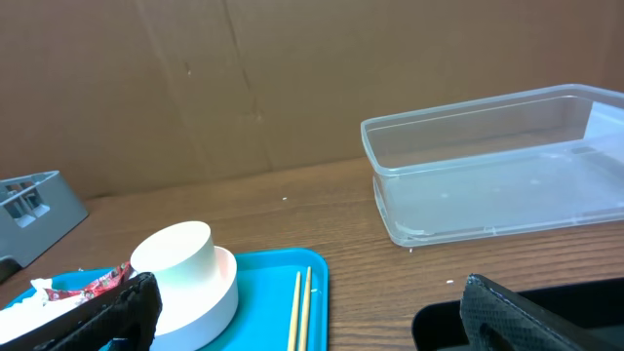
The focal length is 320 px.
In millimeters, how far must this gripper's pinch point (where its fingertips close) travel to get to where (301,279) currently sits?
275

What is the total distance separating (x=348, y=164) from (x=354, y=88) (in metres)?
0.14

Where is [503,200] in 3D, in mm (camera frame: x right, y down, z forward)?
(213, 29, 345)

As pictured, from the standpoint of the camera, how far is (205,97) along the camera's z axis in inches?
23.48

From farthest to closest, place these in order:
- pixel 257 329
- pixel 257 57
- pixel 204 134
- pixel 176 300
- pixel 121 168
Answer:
1. pixel 121 168
2. pixel 204 134
3. pixel 257 57
4. pixel 257 329
5. pixel 176 300

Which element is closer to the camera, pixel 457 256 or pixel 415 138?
pixel 457 256

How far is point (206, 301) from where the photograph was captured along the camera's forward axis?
0.942 ft

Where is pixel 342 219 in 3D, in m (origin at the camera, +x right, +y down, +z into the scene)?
(0.048, 0.065, 0.452)

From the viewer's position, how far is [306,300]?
32.2cm

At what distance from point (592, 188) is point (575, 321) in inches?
6.54

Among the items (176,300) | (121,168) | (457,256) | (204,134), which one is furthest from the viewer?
(121,168)

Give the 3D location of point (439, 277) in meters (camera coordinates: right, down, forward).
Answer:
(0.134, 0.106, 0.324)

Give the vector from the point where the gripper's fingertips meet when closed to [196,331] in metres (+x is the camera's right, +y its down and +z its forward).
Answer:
(-0.098, 0.102, 0.180)

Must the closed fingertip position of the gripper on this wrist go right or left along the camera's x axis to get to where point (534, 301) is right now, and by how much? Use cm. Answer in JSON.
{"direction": "right", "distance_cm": 17.0}

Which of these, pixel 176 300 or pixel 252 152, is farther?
pixel 252 152

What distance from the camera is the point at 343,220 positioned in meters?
0.45

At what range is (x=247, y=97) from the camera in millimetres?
592

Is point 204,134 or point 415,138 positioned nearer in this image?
point 415,138

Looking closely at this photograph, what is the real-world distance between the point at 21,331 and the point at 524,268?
52.1 centimetres

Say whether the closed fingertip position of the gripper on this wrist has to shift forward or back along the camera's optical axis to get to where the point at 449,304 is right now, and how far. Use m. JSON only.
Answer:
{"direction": "forward", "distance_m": 0.142}

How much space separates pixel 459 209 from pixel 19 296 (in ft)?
1.81

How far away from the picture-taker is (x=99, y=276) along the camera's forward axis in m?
0.42

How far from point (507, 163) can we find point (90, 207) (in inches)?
30.68

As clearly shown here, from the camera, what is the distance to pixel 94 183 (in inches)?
27.83

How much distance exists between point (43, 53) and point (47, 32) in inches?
1.61

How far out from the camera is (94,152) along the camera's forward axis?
0.67 meters

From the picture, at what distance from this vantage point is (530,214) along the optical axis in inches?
13.97
